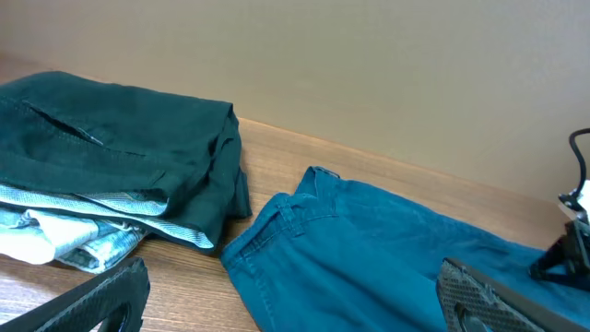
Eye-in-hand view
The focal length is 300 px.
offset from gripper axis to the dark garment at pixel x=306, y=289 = 1.2 centimeters right, 16.8 centimeters down
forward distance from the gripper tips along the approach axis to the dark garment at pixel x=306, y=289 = 14.3 centimeters
